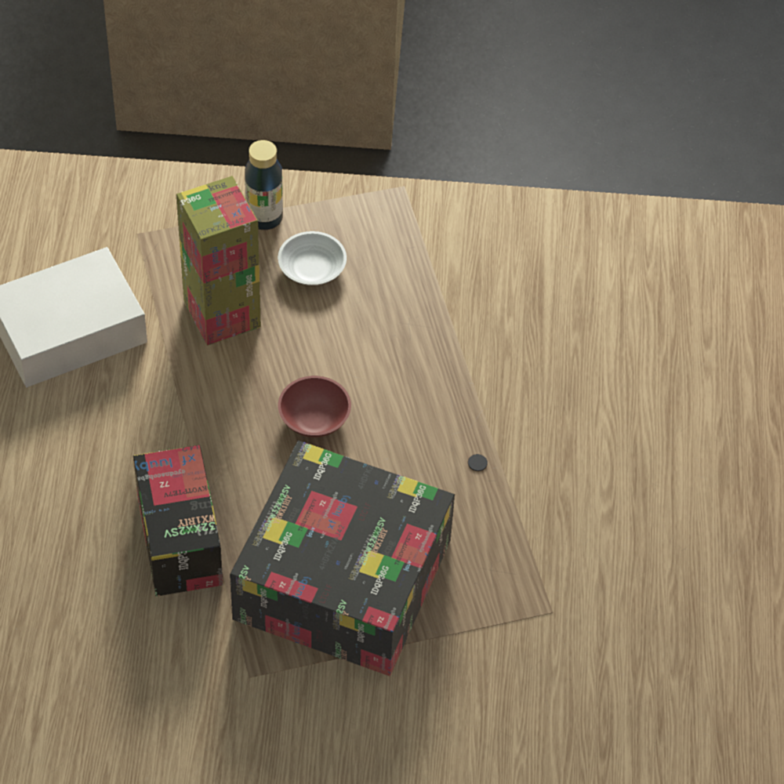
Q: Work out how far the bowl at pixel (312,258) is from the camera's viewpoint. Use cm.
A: 253
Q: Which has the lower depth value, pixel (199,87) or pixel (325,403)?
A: pixel (325,403)
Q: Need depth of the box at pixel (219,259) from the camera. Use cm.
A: 235
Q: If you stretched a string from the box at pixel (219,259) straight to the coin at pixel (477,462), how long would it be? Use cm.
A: 35
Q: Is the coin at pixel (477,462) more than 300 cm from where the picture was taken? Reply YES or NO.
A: NO.
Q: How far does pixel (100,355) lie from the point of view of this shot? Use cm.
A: 244
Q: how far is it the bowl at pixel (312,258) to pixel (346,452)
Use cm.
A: 27
